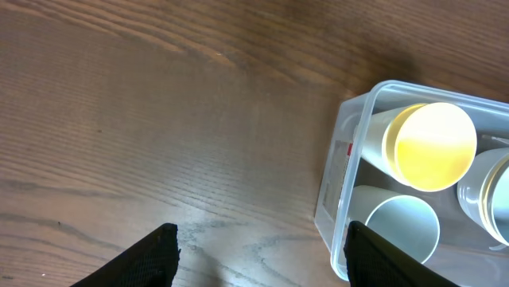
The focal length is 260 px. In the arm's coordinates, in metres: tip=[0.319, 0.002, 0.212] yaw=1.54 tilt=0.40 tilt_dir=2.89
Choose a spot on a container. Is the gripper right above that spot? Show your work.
Container: pixel (467, 260)
Spot straight below the gripper: (239, 159)
Gap right in the picture ≈ 0.316 m
Gap up in the picture ≈ -0.141 m
Picture right, in the arm's axes = (cos(yaw), sin(yaw)) = (cos(1.54), sin(1.54)) = (0.031, 1.000)
Picture up, in the arm's axes = (-sin(yaw), cos(yaw)) = (-1.000, 0.031)
Move = gap right * picture right + gap up * picture up = 0.316 * (0.031, 1.000) + (-0.141) * (-1.000, 0.031) = (0.151, 0.312) m
New position = tip + move = (0.319, 0.002) + (0.151, 0.312) = (0.470, 0.314) m
Distance to move = sqrt(0.151^2 + 0.312^2) = 0.347 m
Lined up (within 0.02 m)? 0.347 >= 0.02, so no
